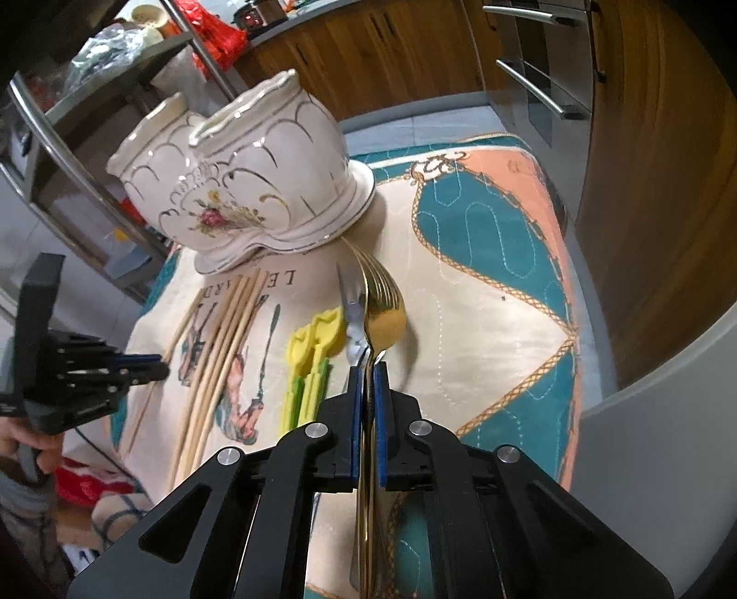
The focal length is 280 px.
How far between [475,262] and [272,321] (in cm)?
13.7

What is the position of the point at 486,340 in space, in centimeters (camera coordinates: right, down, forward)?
(5.7, 1.7, 12.9)

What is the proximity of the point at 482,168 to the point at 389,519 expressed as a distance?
9.10 inches

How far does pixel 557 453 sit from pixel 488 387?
0.048 meters

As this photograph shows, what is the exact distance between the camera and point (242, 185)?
0.137 metres

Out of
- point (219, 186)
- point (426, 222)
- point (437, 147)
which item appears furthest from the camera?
point (437, 147)

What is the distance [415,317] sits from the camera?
150 millimetres

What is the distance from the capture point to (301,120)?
12.8 cm

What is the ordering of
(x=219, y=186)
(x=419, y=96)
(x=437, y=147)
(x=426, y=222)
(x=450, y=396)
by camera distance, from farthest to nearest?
(x=419, y=96) → (x=437, y=147) → (x=426, y=222) → (x=219, y=186) → (x=450, y=396)

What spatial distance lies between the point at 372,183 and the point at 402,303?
100mm

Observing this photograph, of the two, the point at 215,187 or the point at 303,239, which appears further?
the point at 303,239

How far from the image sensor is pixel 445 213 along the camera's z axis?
0.586 feet

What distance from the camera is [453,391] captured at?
12.3 cm

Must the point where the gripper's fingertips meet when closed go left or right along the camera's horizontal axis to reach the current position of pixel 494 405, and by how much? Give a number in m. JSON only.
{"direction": "right", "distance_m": 0.055}

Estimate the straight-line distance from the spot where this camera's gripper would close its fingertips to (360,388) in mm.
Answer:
31

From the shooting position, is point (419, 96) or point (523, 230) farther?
point (419, 96)

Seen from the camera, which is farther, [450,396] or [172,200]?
[172,200]

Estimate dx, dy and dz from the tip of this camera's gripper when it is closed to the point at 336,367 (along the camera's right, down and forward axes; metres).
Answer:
(-0.019, -0.002, 0.023)

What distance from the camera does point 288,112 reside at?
0.401 feet

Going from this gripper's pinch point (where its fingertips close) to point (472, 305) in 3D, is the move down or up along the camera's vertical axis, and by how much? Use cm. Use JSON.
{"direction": "up", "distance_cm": 3.6}

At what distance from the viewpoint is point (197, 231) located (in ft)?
0.585

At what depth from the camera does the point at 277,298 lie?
198mm

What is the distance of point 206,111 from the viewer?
892 millimetres

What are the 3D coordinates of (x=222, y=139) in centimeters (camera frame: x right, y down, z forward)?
(-7.7, -8.6, 11.6)

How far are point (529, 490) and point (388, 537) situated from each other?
3.18 inches

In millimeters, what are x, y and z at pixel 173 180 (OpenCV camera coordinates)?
(-129, -82, 142)

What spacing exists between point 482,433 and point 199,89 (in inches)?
49.22
